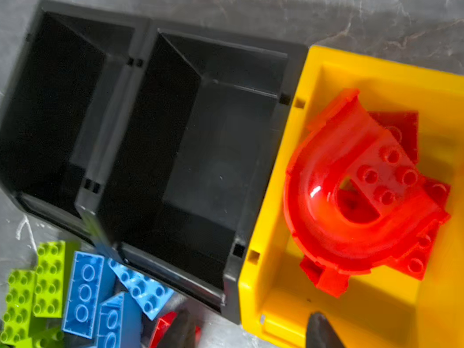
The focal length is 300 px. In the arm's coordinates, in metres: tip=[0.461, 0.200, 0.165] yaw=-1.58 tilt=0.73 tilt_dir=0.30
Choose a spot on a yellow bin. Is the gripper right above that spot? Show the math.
Yellow bin: pixel (415, 330)
Where the gripper would land: (297, 265)
Error right in the picture ≈ 0.077 m
Error up in the picture ≈ -0.036 m
Picture right, in the arm's axes = (cos(yaw), sin(yaw)) = (cos(-1.58), sin(-1.58)) = (-0.009, -1.000)
Picture up, in the arm's axes = (-sin(yaw), cos(yaw)) = (1.000, -0.009)
Move = error right × picture right + error up × picture up = 0.077 × (-0.009, -1.000) + (-0.036) × (1.000, -0.009) = (-0.037, -0.077) m
New position = tip + move = (0.461, 0.200) + (-0.037, -0.077) = (0.424, 0.123) m
Distance to move = √((-0.037)² + (-0.077)²) = 0.085 m
Lined up (within 0.02 m)? 0.085 ≥ 0.02, so no
